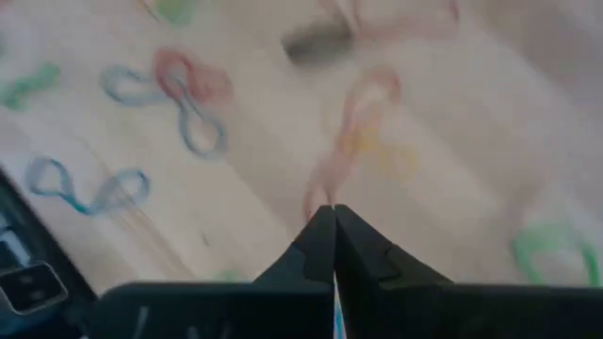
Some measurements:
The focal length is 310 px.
### What's the distance to the point at (204, 63) from the camera position (cm)? Round it. Digits only.
29

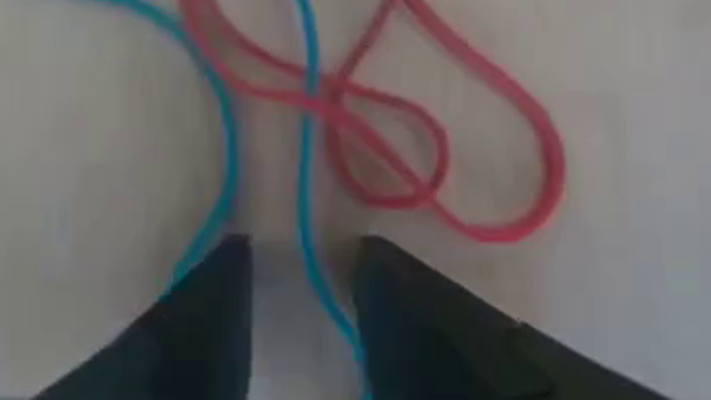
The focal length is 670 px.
### What's the distance to the point at (458, 9) from the camera position (cm)? Round it. Digits only.
10

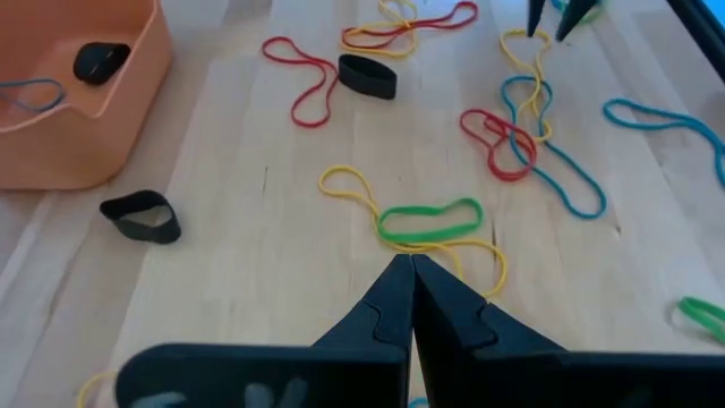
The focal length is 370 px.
### What's the distance to the point at (50, 69) from the camera position (cm)? Round it. Digits only.
34

